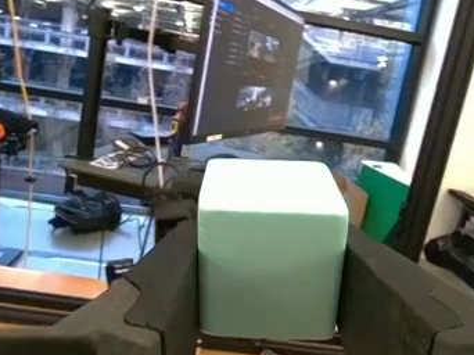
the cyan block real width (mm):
29
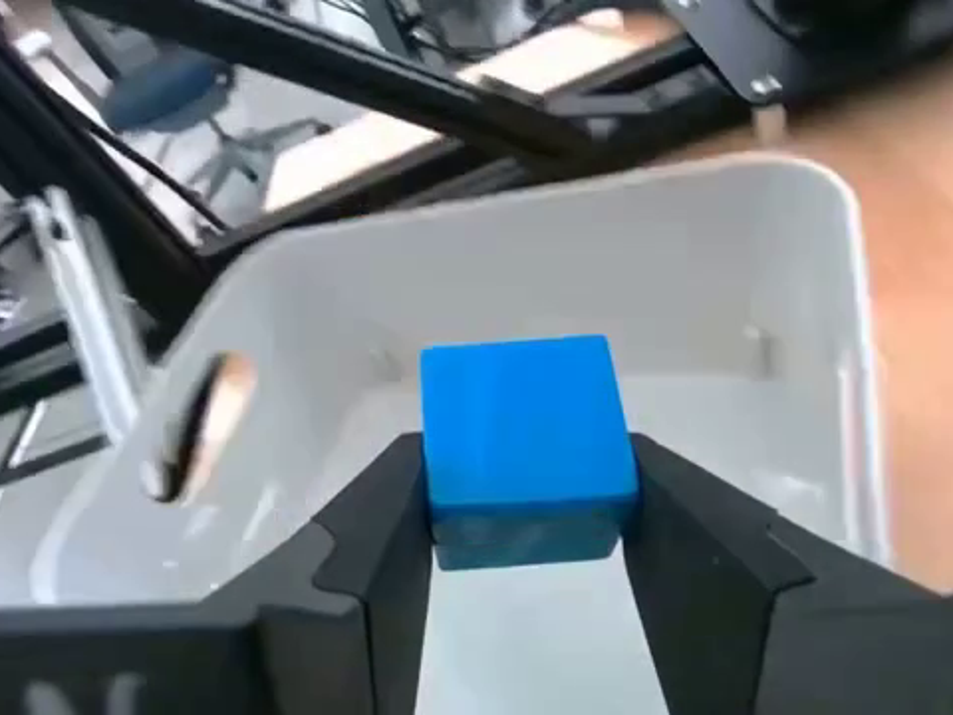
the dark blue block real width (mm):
29
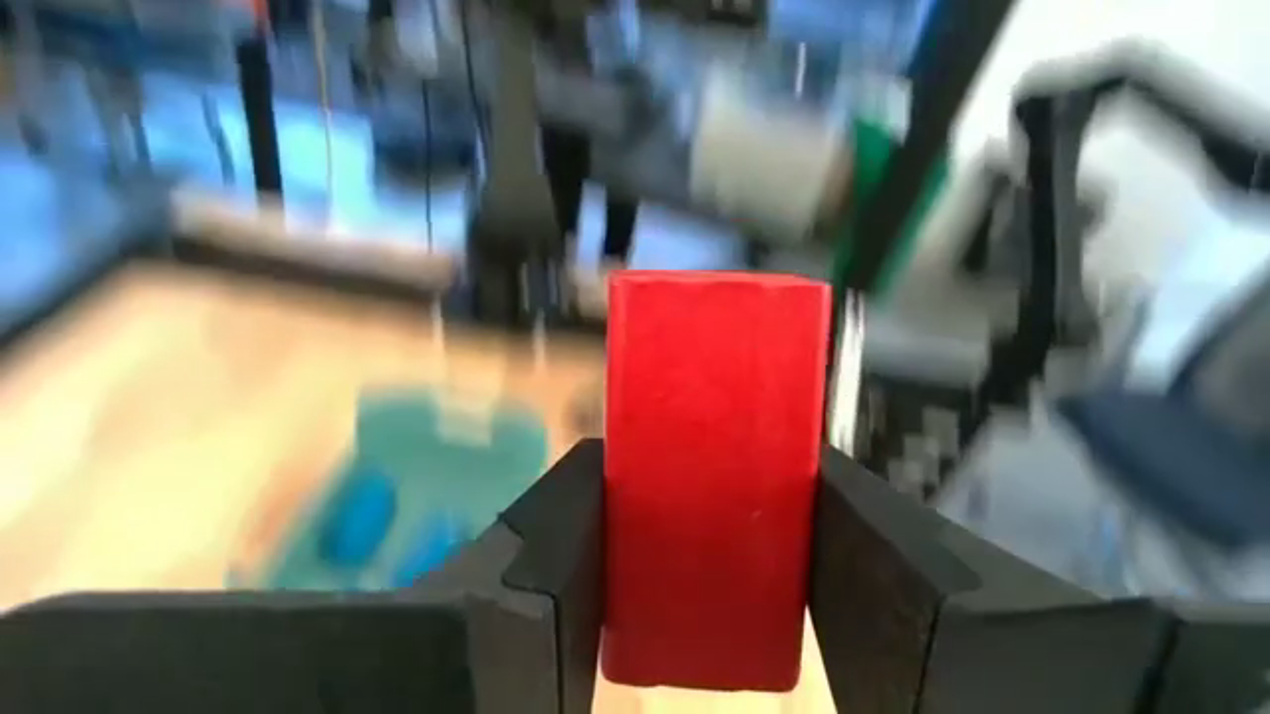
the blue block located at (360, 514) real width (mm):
43
